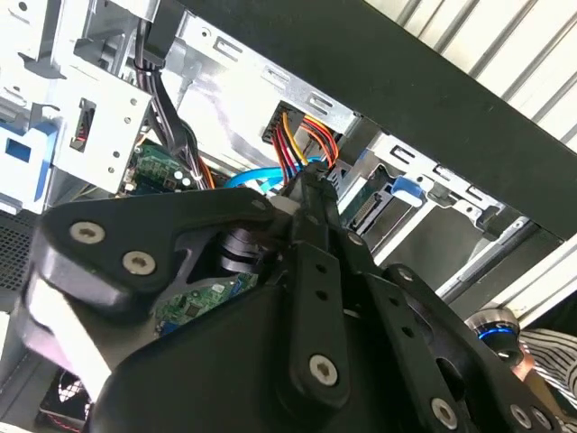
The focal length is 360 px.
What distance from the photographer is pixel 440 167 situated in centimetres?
17.1

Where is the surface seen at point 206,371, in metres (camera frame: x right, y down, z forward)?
(-0.014, 0.027, 0.062)

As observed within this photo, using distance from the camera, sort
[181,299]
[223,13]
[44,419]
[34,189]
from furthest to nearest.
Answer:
[181,299], [44,419], [34,189], [223,13]

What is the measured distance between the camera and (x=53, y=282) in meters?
0.067

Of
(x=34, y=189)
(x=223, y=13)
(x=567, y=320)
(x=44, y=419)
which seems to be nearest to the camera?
(x=223, y=13)

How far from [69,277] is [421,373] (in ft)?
0.233

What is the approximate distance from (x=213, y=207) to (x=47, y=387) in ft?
1.226

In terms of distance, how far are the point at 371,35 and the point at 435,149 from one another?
58 mm

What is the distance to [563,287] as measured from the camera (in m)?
0.440

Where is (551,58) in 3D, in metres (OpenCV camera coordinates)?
(0.227, -0.134, 0.303)

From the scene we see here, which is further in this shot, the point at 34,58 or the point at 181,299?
the point at 181,299

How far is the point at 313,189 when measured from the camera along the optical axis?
0.143 meters

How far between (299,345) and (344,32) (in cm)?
12.0

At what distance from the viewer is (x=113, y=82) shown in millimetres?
160

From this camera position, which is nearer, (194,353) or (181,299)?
(194,353)

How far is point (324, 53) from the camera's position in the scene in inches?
5.56

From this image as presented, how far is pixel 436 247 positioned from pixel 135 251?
0.795ft

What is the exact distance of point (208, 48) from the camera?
0.146 meters

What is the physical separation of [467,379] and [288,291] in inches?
2.11

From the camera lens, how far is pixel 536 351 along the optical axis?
2.423 feet

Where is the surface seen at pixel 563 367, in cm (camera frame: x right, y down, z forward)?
(53.6, 29.5, 68.4)

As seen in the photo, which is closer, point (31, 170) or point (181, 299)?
point (31, 170)

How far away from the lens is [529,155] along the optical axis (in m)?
0.162
